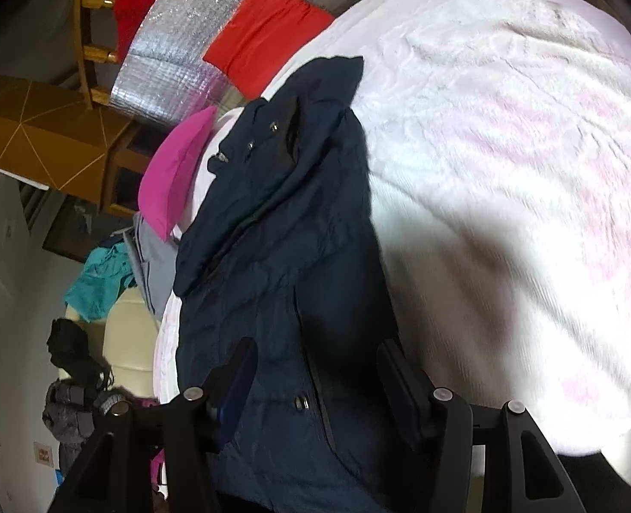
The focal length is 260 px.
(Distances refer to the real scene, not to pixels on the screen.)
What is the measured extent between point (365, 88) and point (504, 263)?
22.5cm

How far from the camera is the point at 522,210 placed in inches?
3.68

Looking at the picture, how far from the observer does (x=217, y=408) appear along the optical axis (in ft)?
0.217

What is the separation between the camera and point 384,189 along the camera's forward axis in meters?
0.159

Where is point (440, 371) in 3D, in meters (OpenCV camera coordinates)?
(0.060, 0.054, 0.107)

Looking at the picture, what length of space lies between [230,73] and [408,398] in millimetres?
997

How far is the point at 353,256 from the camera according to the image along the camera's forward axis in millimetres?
156

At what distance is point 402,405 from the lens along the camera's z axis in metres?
0.074

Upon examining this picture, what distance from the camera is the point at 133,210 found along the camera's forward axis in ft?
3.654

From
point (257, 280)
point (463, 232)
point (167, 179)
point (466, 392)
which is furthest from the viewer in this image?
point (167, 179)

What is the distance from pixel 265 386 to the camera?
0.172 meters

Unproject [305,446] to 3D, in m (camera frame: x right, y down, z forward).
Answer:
(-0.007, 0.121, 0.136)

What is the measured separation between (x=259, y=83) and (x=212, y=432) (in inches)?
33.55

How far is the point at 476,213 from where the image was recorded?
0.110 m

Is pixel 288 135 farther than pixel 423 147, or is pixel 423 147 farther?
pixel 288 135

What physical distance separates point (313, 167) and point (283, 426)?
0.667 ft

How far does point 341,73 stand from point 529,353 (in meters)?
0.282

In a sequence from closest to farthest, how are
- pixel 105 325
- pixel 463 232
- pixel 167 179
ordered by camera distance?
pixel 463 232 → pixel 167 179 → pixel 105 325

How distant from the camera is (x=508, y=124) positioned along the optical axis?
106mm

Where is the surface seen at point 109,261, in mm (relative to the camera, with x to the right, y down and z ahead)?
(-895, 5, 892)

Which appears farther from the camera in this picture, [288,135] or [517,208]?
[288,135]

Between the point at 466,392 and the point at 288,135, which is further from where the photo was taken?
the point at 288,135

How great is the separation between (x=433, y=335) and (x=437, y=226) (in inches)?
2.20
